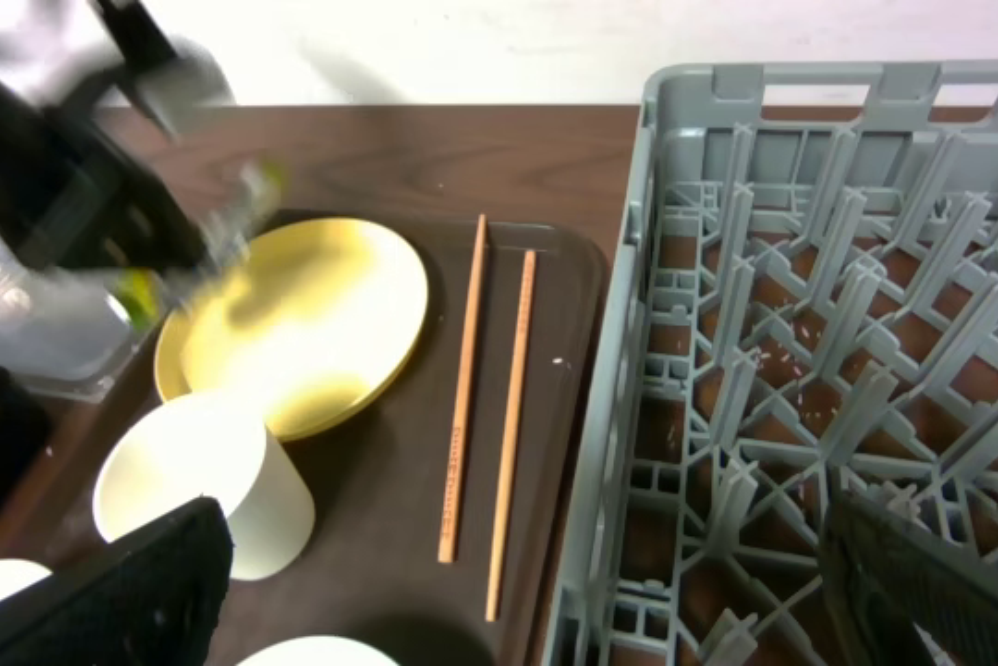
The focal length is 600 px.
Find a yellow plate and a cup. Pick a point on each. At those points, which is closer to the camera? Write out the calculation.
Yellow plate: pixel (292, 339), depth ≈ 40.9 cm
Cup: pixel (198, 450), depth ≈ 28.4 cm
Compare the depths: 28.4 < 40.9
Closer to the camera: cup
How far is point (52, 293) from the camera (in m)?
0.47
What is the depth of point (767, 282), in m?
0.37
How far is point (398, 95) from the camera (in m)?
0.57
